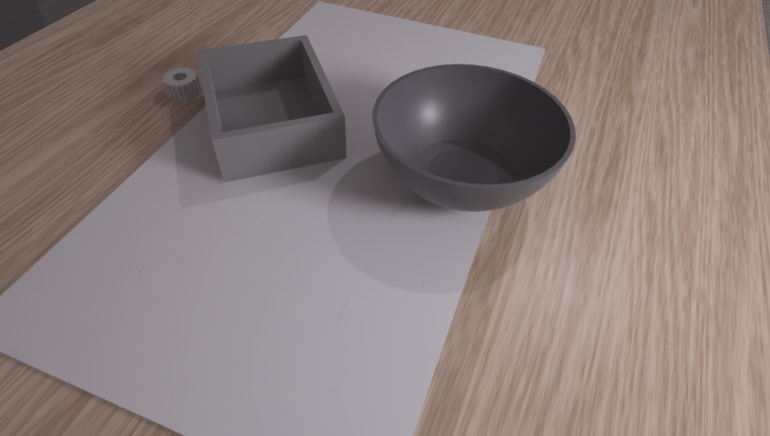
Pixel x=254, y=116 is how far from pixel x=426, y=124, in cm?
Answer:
12.6
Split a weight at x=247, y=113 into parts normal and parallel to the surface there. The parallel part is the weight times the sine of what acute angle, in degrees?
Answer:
0
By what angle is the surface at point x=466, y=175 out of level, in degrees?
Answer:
0
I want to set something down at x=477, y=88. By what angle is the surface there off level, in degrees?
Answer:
70
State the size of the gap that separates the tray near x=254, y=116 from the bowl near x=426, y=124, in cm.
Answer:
2.1
